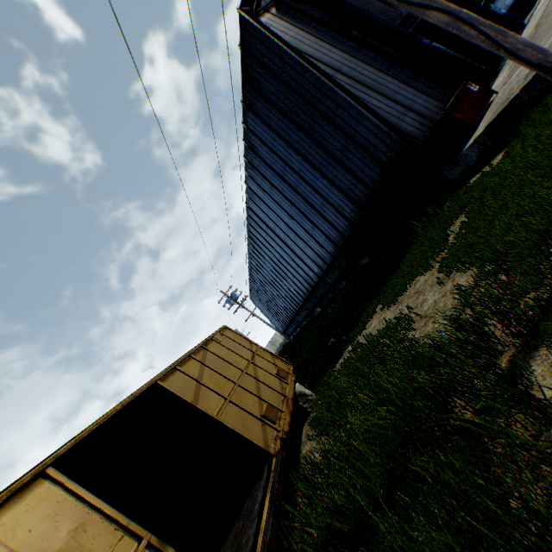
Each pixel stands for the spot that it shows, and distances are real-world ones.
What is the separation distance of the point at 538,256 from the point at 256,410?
6403 millimetres

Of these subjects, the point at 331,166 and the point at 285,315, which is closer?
the point at 331,166

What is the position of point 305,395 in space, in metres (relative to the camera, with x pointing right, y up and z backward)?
(1.00, -4.01, -9.27)

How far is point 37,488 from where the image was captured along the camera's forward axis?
11.1ft

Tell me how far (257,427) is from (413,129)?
11946 millimetres

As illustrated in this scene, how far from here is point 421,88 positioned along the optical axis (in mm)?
11844

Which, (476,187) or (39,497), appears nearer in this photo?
(39,497)

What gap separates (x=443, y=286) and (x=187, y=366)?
21.1 ft

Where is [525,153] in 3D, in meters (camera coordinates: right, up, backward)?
(5.18, 2.55, -5.72)

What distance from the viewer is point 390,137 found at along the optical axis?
34.5ft

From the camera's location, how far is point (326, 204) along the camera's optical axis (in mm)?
16312

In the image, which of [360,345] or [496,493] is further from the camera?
[360,345]

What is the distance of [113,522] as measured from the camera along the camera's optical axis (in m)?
3.44

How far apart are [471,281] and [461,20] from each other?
3522 millimetres

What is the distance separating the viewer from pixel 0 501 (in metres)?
3.04

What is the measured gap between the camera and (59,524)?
3172 mm

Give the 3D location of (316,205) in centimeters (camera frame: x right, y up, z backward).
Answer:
(254, 436, -1711)

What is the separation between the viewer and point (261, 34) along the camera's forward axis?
12.0 meters

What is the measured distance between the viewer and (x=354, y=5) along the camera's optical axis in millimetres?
13125

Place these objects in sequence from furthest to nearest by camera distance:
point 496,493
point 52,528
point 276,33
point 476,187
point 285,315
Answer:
1. point 285,315
2. point 276,33
3. point 476,187
4. point 52,528
5. point 496,493

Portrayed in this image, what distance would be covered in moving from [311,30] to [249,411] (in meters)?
15.8

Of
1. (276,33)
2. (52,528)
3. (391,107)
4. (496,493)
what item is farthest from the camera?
(276,33)

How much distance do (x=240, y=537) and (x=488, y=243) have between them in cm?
657
